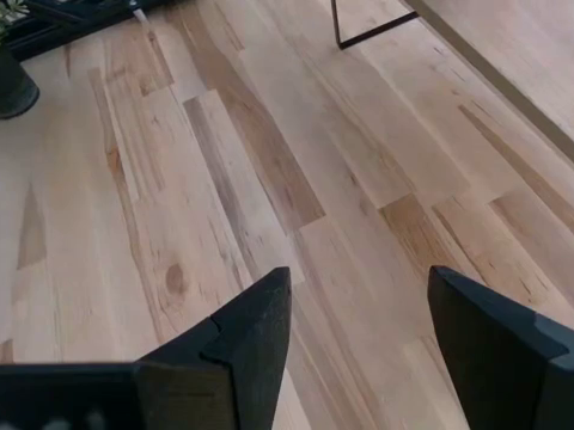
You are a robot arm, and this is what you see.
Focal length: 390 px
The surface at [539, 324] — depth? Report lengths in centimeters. The surface at [539, 324] sits about 6.5 cm away.
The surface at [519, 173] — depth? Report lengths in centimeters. The surface at [519, 173] sits about 34.3 cm away.
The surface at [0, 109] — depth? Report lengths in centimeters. The surface at [0, 109] sits about 51.8 cm away.
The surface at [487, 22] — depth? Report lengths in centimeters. The surface at [487, 22] sits about 24.2 cm away.
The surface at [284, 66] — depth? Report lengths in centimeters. The surface at [284, 66] sits about 48.0 cm away.
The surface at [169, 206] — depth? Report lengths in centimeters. The surface at [169, 206] sits about 41.3 cm away.
